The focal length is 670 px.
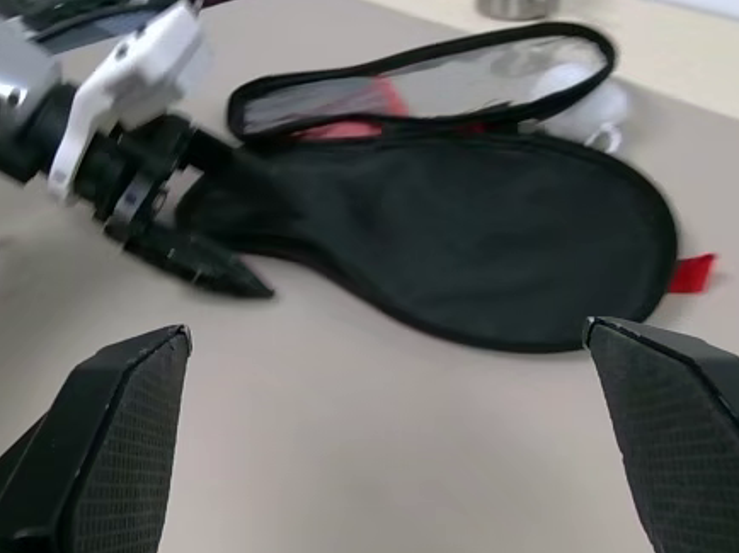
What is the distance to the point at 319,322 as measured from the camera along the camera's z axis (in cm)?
33.1

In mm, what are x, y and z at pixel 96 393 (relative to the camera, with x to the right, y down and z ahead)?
(-30, 13, 73)

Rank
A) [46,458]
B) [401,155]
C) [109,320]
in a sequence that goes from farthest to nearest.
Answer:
1. [401,155]
2. [109,320]
3. [46,458]

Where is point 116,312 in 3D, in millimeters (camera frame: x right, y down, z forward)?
(-127, 18, 329)

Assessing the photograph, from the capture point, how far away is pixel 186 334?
102 mm

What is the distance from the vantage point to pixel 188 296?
0.341 metres

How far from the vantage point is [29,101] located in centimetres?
31.8

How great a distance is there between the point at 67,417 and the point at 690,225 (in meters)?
0.399

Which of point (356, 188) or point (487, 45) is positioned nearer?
point (356, 188)

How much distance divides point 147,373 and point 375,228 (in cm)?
30.4

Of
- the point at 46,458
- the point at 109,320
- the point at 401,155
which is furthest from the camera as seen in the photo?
the point at 401,155

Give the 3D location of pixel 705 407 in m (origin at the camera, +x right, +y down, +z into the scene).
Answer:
(0.037, 0.014, 0.077)

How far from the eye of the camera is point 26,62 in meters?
0.327

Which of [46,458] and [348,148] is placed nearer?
[46,458]

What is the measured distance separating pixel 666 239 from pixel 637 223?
0.019 metres

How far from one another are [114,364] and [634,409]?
0.226ft

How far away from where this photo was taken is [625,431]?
9.8 cm

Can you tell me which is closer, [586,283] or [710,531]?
[710,531]

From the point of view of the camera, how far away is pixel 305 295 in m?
0.347

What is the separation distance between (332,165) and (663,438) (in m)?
0.365

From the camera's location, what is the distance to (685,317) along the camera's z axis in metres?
0.340

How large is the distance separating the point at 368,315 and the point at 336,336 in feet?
0.073

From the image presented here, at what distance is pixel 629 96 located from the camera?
0.535m
